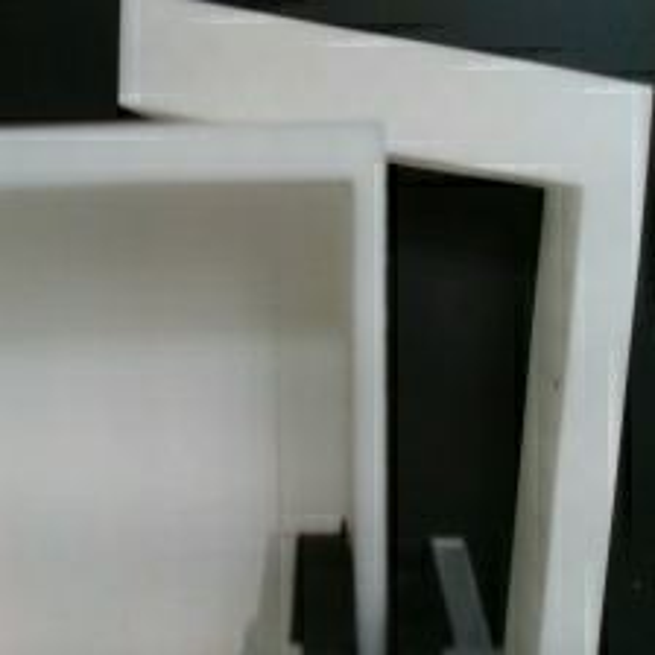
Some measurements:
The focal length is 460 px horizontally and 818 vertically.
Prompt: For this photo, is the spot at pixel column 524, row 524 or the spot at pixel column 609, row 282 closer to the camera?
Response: spot at pixel column 609, row 282

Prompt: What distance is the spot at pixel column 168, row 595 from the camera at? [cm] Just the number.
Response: 14

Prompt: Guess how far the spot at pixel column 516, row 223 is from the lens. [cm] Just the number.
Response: 18

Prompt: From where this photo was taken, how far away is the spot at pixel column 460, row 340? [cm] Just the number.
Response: 18

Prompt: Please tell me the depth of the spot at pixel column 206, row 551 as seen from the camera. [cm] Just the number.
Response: 14

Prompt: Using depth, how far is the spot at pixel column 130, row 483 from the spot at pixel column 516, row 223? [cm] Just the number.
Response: 15

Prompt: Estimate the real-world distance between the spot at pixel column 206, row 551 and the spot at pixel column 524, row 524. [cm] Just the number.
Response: 12

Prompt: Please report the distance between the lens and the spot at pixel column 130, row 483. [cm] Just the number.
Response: 14

